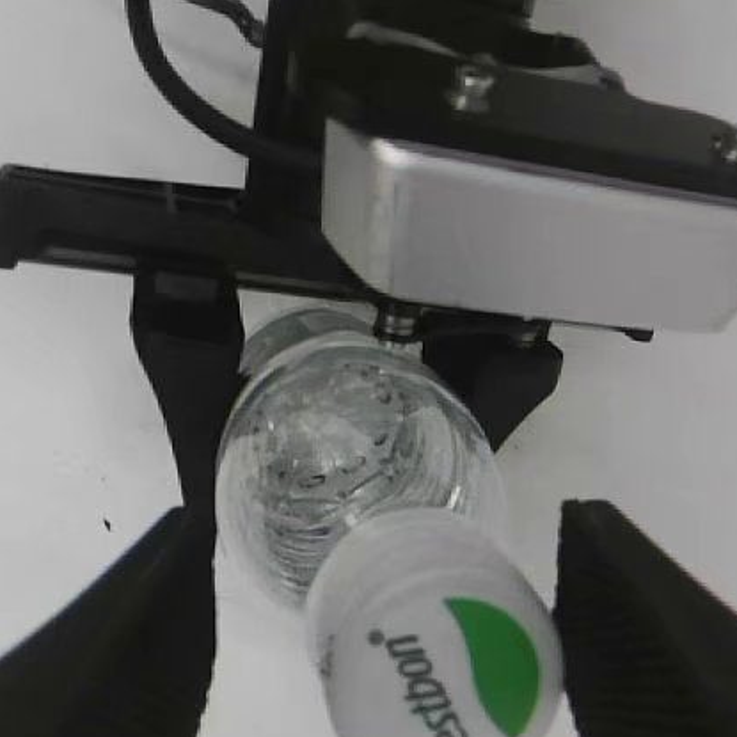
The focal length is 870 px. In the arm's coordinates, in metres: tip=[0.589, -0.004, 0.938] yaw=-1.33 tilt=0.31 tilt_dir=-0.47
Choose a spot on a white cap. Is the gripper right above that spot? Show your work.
White cap: pixel (439, 677)
Spot straight below the gripper: (390, 571)
Error right in the picture ≈ 0.002 m
Error up in the picture ≈ -0.007 m
Picture right, in the arm's axes = (cos(yaw), sin(yaw)) = (cos(-1.33), sin(-1.33)) = (0.238, -0.971)
Picture up, in the arm's axes = (-sin(yaw), cos(yaw)) = (0.971, 0.238)
Move = error right × picture right + error up × picture up = 0.002 × (0.238, -0.971) + (-0.007) × (0.971, 0.238) = (-0.006, -0.004) m
New position = tip + move = (0.589, -0.004) + (-0.006, -0.004) = (0.583, -0.008) m
Length of the move = √((-0.006)² + (-0.004)²) = 0.007 m
Lined up (within 0.02 m)? 0.007 < 0.02, so yes
